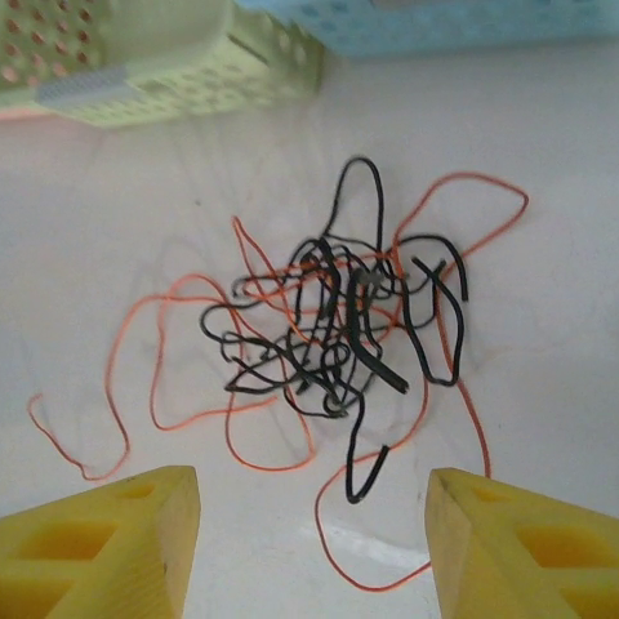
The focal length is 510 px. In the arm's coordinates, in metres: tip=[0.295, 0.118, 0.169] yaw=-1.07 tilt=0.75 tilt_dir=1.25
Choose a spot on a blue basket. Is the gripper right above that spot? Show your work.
Blue basket: pixel (357, 29)
Where the gripper would land: (497, 403)
Offset right in the picture ~ -0.046 m
Offset up in the picture ~ 0.162 m
Picture right, in the arm's axes = (cos(yaw), sin(yaw)) = (cos(-1.07), sin(-1.07)) = (0.480, -0.877)
Picture up, in the arm's axes = (-sin(yaw), cos(yaw)) = (0.877, 0.480)
Move = offset right * picture right + offset up * picture up = -0.046 * (0.480, -0.877) + 0.162 * (0.877, 0.480) = (0.120, 0.118) m
New position = tip + move = (0.295, 0.118) + (0.120, 0.118) = (0.415, 0.236) m
Distance to move = sqrt(0.120**2 + 0.118**2) = 0.168 m
Lined up (within 0.02 m)? 0.168 >= 0.02, so no
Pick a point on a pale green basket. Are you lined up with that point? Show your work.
Pale green basket: pixel (38, 39)
Where the gripper would land: (497, 403)
Offset right in the picture ~ -0.279 m
Offset up in the picture ~ 0.227 m
Picture right, in the arm's axes = (cos(yaw), sin(yaw)) = (cos(-1.07), sin(-1.07)) = (0.480, -0.877)
Picture up, in the arm's axes = (-sin(yaw), cos(yaw)) = (0.877, 0.480)
Move = offset right * picture right + offset up * picture up = -0.279 * (0.480, -0.877) + 0.227 * (0.877, 0.480) = (0.065, 0.354) m
New position = tip + move = (0.295, 0.118) + (0.065, 0.354) = (0.360, 0.472) m
Distance to move = sqrt(0.065**2 + 0.354**2) = 0.360 m
Lined up (within 0.02 m)? 0.360 >= 0.02, so no
